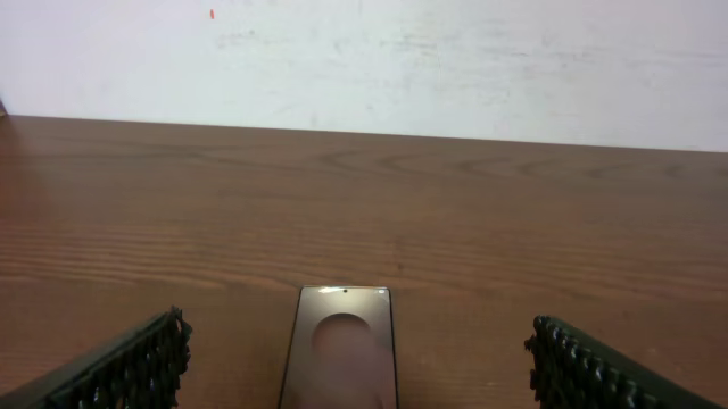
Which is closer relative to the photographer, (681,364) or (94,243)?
(681,364)

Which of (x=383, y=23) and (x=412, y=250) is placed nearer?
(x=412, y=250)

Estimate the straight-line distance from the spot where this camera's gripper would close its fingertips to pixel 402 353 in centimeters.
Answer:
19.7

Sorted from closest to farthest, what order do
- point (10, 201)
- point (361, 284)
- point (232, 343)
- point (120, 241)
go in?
point (232, 343)
point (361, 284)
point (120, 241)
point (10, 201)

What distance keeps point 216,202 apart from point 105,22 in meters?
0.338

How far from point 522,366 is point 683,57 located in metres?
0.567

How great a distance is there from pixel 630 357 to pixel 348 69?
480mm

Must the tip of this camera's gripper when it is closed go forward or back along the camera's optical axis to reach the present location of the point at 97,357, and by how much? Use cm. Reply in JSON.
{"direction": "back", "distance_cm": 2.5}

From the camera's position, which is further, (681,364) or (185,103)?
(185,103)

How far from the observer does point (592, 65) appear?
1.808 ft

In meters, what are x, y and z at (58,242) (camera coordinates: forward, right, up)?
(0.349, -0.294, -0.036)

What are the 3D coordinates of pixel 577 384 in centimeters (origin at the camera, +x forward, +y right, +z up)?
(7.8, 4.5, -3.8)

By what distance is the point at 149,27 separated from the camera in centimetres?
52.0

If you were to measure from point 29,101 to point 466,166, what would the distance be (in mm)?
682

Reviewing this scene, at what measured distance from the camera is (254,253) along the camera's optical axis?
353 mm

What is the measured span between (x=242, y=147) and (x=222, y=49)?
0.145 metres

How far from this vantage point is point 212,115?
0.589 meters

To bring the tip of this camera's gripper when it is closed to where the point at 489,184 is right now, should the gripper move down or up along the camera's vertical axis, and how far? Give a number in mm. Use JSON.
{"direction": "up", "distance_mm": 61}

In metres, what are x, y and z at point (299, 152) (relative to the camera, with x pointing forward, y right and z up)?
(0.537, -0.097, 0.076)

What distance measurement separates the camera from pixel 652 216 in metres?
0.454

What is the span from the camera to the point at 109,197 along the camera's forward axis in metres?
0.417

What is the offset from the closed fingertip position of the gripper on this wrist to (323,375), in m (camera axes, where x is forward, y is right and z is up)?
(0.162, -0.029, -0.085)

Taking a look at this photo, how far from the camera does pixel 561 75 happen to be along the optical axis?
0.559m

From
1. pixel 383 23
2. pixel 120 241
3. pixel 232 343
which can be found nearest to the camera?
pixel 232 343

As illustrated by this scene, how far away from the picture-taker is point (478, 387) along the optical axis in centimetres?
25.6

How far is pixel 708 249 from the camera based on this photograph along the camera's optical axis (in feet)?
1.327

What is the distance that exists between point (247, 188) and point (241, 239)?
0.326 feet
